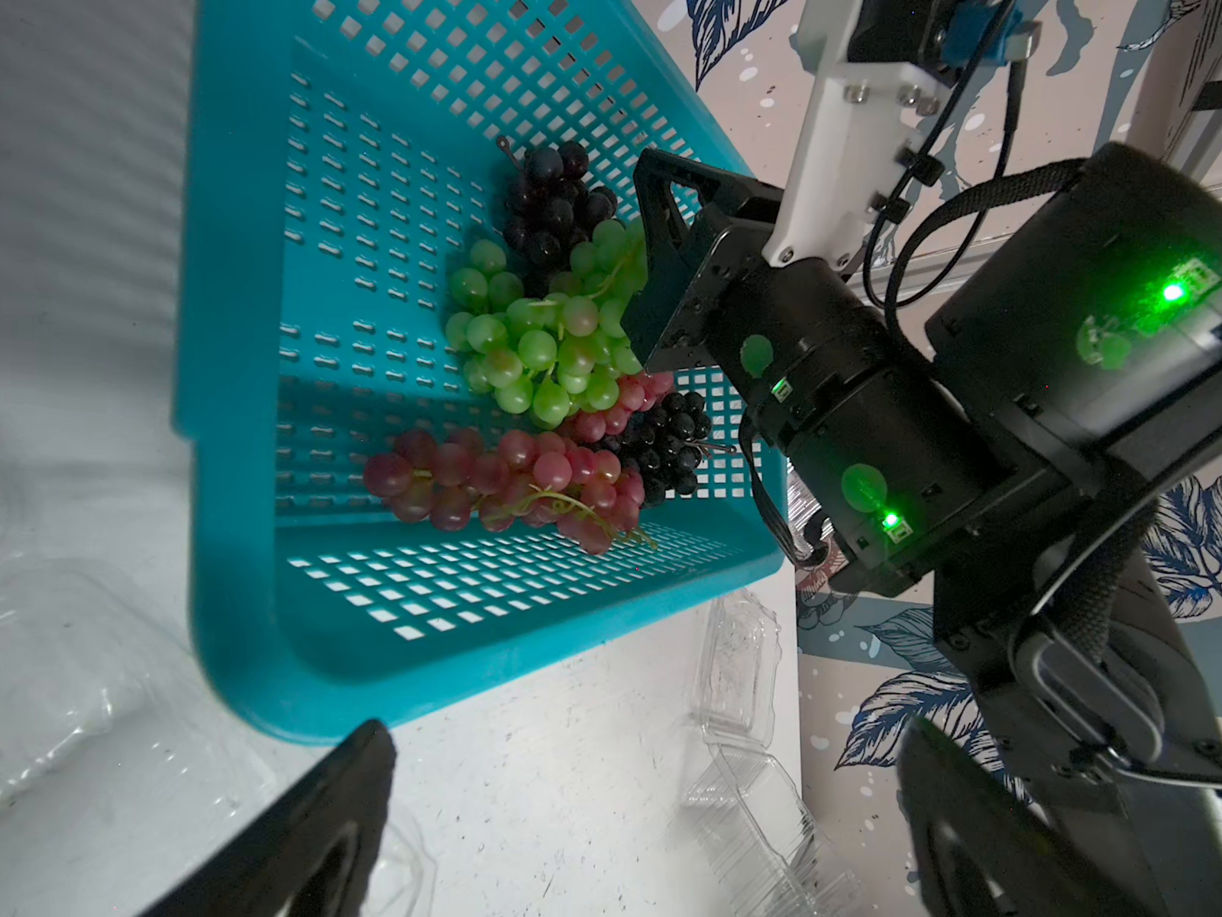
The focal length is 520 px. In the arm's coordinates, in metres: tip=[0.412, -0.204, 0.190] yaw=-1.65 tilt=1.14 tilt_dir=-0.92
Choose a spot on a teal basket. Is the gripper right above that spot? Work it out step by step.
Teal basket: at (357, 616)
Where the gripper would land: (419, 690)
Offset right in the picture ≈ 0.000 m
Offset up in the picture ≈ 0.015 m
Picture right, in the arm's axes = (cos(yaw), sin(yaw)) = (cos(-1.65), sin(-1.65)) = (-0.079, -0.997)
Picture up, in the arm's axes = (-sin(yaw), cos(yaw)) = (0.997, -0.079)
Move = offset right · picture right + offset up · picture up = 0.000 · (-0.079, -0.997) + 0.015 · (0.997, -0.079) = (0.015, -0.001) m
Goal = tip + move = (0.412, -0.204) + (0.015, -0.001) = (0.427, -0.205) m
Length of the move = √(0.015² + (-0.001)²) = 0.015 m
Lined up (within 0.02 m)? 0.015 < 0.02, so yes
